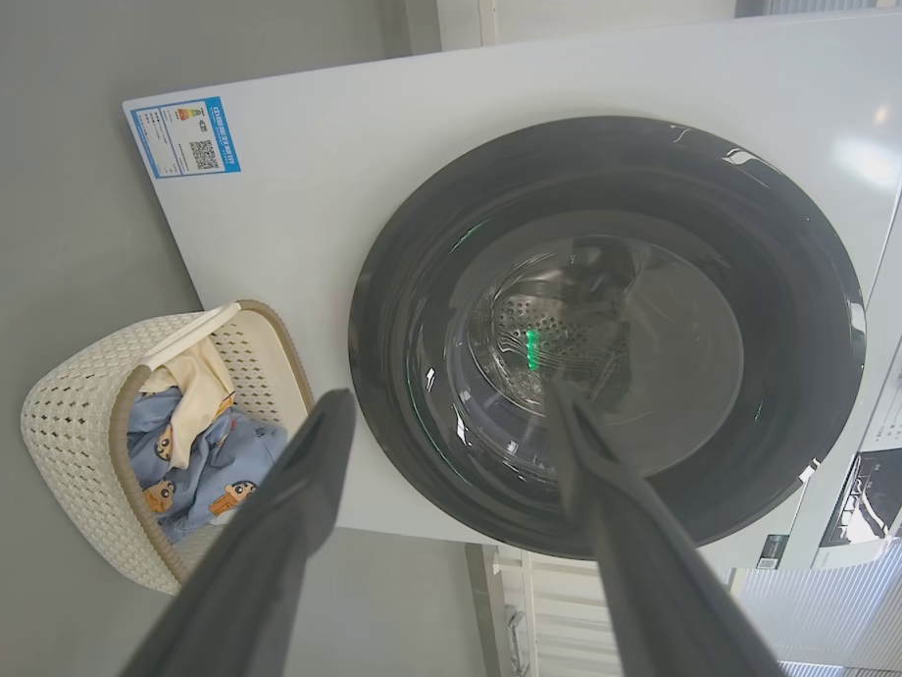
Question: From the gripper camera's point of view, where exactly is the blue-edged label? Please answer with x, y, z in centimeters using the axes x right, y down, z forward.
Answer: (-26.3, -17.2, 45.7)

